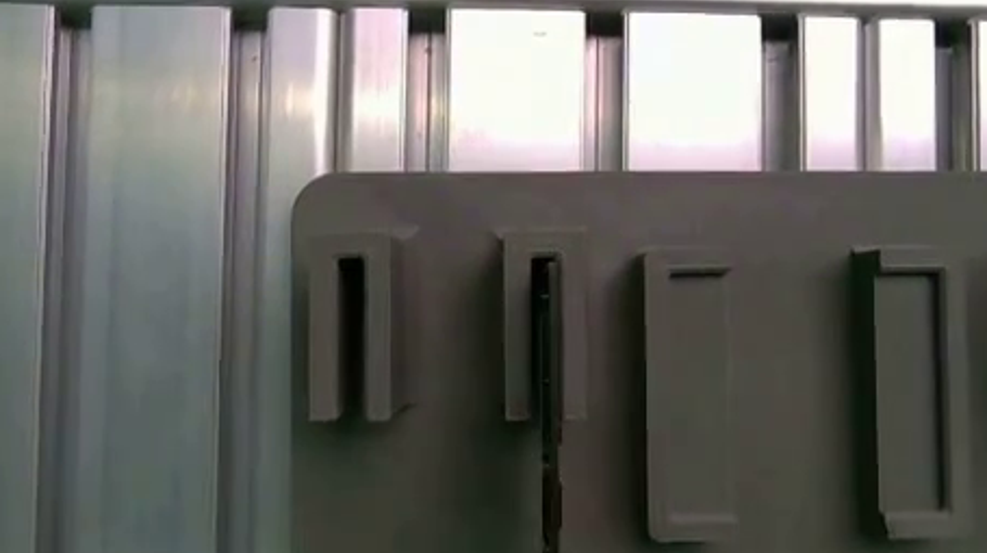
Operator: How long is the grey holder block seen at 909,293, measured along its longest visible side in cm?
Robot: roughly 5.8 cm
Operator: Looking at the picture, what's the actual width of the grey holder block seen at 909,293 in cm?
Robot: roughly 2.1 cm
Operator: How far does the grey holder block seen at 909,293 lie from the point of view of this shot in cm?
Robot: roughly 17.4 cm
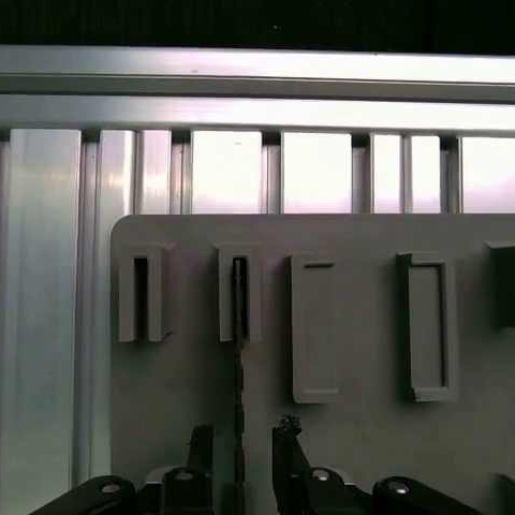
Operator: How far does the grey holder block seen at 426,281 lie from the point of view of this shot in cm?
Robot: roughly 16.8 cm
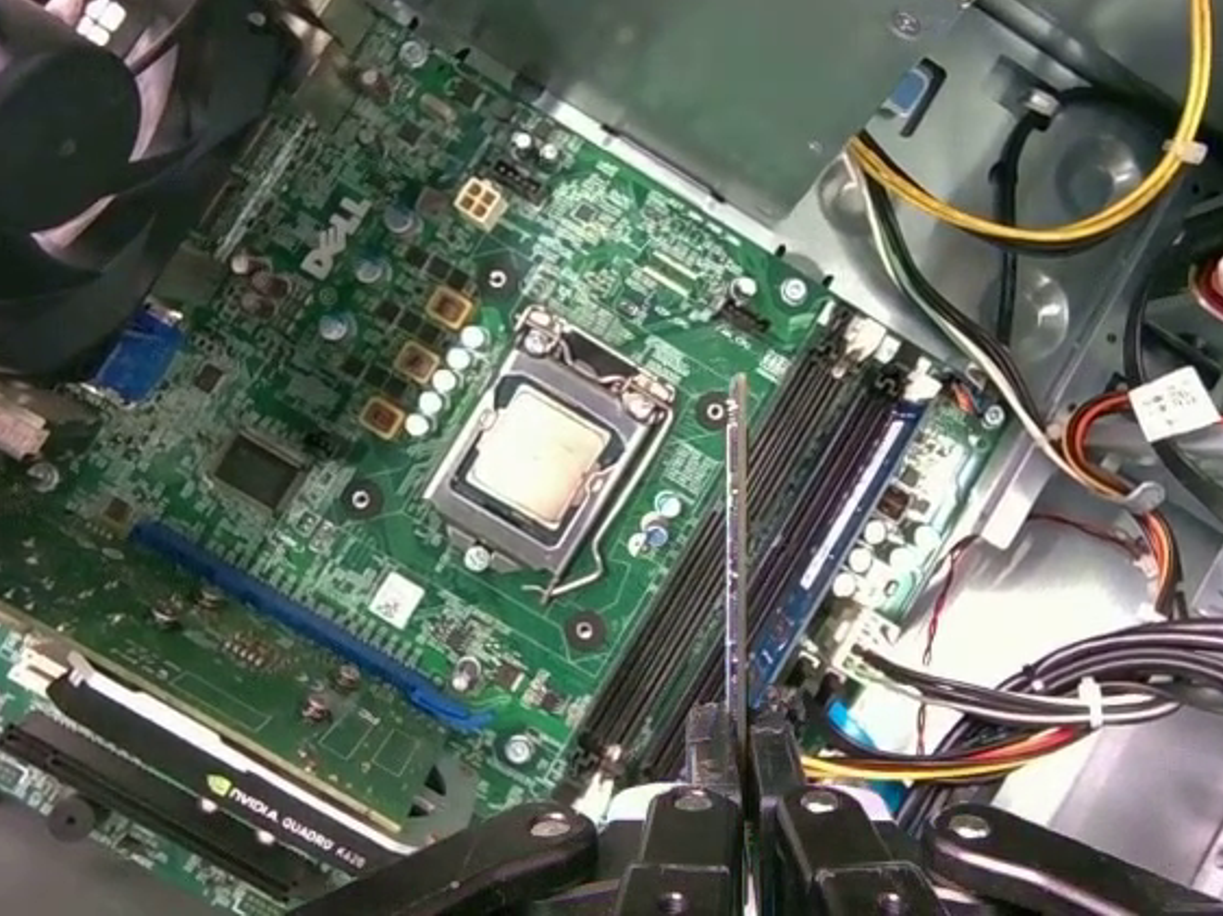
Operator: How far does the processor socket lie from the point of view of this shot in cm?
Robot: roughly 24.9 cm
